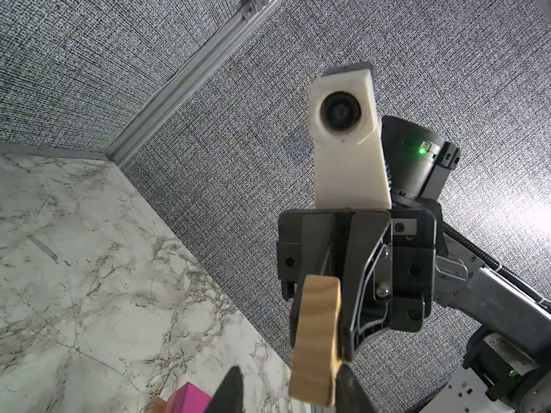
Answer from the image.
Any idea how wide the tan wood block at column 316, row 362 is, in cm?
1.5 cm
